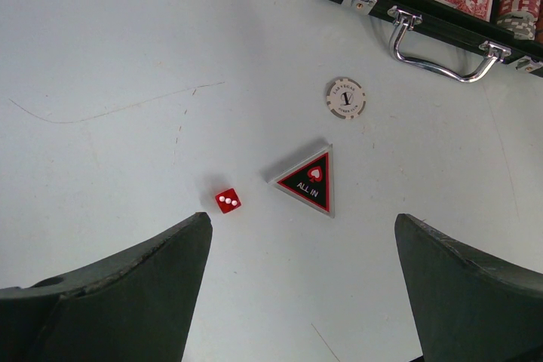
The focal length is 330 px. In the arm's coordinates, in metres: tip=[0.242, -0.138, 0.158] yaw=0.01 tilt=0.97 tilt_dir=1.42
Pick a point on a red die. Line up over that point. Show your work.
Red die: at (228, 201)
Where the gripper would land: (265, 211)
Gap right in the image ≈ -0.033 m
Gap up in the image ≈ 0.008 m
Image right, in the arm's axes = (cos(yaw), sin(yaw)) = (cos(0.01), sin(0.01)) = (1.000, 0.010)
Image up, in the arm's axes = (-sin(yaw), cos(yaw)) = (-0.010, 1.000)
Move = gap right × image right + gap up × image up = -0.033 × (1.000, 0.010) + 0.008 × (-0.010, 1.000) = (-0.033, 0.008) m
New position = tip + move = (0.242, -0.138) + (-0.033, 0.008) = (0.209, -0.130) m
Length of the move = √((-0.033)² + 0.008²) = 0.034 m
Already lined up (within 0.02 m)? 0.034 ≥ 0.02, so no
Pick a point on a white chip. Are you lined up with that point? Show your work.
White chip: at (344, 96)
Where the gripper would land: (265, 211)
Gap right in the image ≈ 0.076 m
Gap up in the image ≈ 0.112 m
Image right, in the arm's axes = (cos(yaw), sin(yaw)) = (cos(0.01), sin(0.01)) = (1.000, 0.010)
Image up, in the arm's axes = (-sin(yaw), cos(yaw)) = (-0.010, 1.000)
Move = gap right × image right + gap up × image up = 0.076 × (1.000, 0.010) + 0.112 × (-0.010, 1.000) = (0.075, 0.113) m
New position = tip + move = (0.242, -0.138) + (0.075, 0.113) = (0.317, -0.025) m
Length of the move = √(0.075² + 0.113²) = 0.136 m
Lined up (within 0.02 m)? 0.136 ≥ 0.02, so no
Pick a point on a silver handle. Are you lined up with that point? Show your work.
Silver handle: at (406, 19)
Where the gripper would land: (265, 211)
Gap right in the image ≈ 0.128 m
Gap up in the image ≈ 0.181 m
Image right, in the arm's axes = (cos(yaw), sin(yaw)) = (cos(0.01), sin(0.01)) = (1.000, 0.010)
Image up, in the arm's axes = (-sin(yaw), cos(yaw)) = (-0.010, 1.000)
Move = gap right × image right + gap up × image up = 0.128 × (1.000, 0.010) + 0.181 × (-0.010, 1.000) = (0.126, 0.182) m
New position = tip + move = (0.242, -0.138) + (0.126, 0.182) = (0.368, 0.044) m
Length of the move = √(0.126² + 0.182²) = 0.221 m
Lined up (within 0.02 m)? 0.221 ≥ 0.02, so no
